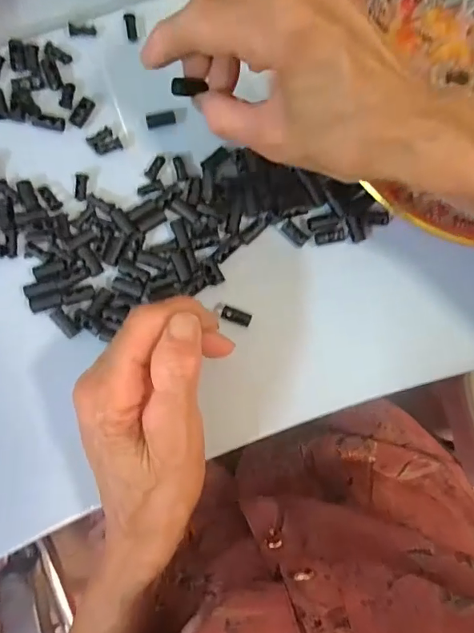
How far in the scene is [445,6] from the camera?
304 mm

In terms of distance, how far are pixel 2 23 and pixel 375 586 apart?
384mm

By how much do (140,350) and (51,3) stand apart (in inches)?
9.10

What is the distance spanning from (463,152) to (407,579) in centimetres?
21.2

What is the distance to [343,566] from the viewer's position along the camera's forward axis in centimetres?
25.5

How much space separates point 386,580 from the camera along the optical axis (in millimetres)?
241

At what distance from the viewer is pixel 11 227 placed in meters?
0.27

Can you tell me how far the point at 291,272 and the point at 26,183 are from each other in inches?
6.53

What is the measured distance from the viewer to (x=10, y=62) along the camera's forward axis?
0.908ft

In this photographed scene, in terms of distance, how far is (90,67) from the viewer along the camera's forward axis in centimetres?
28.4

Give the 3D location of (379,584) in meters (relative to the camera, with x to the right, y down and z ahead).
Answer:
(0.075, 0.140, 0.240)

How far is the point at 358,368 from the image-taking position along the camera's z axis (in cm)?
28.7

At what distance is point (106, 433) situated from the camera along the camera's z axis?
20.0 cm

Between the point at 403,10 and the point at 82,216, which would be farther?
the point at 403,10

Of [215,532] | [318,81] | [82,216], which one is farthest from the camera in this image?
[215,532]

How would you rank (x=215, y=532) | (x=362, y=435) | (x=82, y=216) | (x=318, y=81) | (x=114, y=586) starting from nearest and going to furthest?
1. (x=318, y=81)
2. (x=114, y=586)
3. (x=82, y=216)
4. (x=215, y=532)
5. (x=362, y=435)

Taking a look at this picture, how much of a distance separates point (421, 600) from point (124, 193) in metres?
0.27

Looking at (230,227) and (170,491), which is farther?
(230,227)

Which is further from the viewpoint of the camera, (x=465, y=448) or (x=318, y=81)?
(x=465, y=448)

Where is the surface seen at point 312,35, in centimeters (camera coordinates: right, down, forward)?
(2.9, -10.6, 17.3)

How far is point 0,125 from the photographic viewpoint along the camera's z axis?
10.74 inches

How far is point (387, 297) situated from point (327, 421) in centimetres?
20.2

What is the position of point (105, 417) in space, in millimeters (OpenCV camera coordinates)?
(-57, 43, 196)
